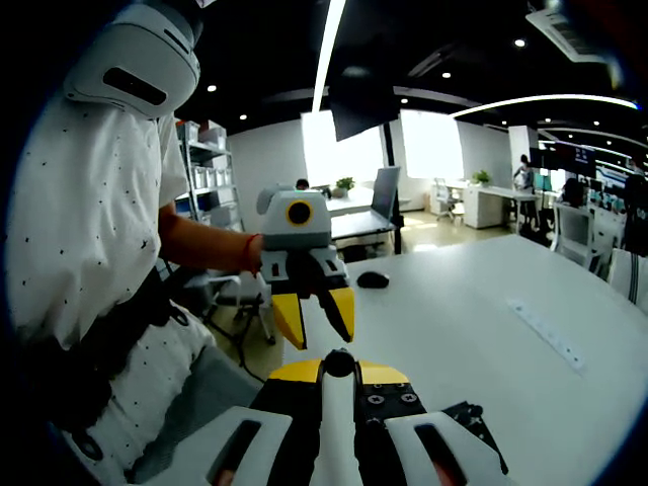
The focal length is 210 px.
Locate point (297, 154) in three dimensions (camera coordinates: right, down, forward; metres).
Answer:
(-0.736, -2.062, 3.869)

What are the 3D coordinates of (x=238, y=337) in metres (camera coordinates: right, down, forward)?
(-0.750, 0.622, 1.483)

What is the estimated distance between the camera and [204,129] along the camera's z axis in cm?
214.0

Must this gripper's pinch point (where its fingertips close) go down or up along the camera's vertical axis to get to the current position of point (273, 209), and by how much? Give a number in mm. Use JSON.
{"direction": "up", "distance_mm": 112}

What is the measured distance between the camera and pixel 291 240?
0.750 feet

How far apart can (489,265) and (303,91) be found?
373.8cm

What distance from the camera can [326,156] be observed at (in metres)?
3.921

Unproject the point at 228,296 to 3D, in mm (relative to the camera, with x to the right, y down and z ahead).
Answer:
(-741, 266, 1359)

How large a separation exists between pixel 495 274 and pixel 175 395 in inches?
33.54

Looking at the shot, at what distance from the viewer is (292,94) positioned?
9.406 feet

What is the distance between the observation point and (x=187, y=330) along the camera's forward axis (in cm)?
22.7

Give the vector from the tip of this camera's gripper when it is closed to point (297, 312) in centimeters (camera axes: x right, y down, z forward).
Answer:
(-3.7, -1.4, 5.7)

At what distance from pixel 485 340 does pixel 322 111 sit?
453.6 centimetres

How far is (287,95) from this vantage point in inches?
113.03

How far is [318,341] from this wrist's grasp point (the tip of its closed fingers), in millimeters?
353

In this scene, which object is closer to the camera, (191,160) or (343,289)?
(343,289)

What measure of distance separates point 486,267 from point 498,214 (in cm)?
359.8

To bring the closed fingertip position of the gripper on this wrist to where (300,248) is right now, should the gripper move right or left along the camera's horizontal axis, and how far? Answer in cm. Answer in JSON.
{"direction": "left", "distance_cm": 4.2}

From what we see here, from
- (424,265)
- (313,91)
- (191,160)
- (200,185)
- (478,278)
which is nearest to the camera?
(478,278)

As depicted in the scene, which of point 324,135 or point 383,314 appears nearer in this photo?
point 383,314

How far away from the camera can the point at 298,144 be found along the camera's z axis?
149.68 inches

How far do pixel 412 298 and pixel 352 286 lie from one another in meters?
0.192

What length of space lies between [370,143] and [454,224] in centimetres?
230.4

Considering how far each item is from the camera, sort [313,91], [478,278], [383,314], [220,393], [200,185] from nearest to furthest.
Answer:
[220,393]
[383,314]
[478,278]
[200,185]
[313,91]

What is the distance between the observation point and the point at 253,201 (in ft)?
13.437

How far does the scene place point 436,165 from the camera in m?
4.211

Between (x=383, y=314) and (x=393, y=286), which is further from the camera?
(x=393, y=286)
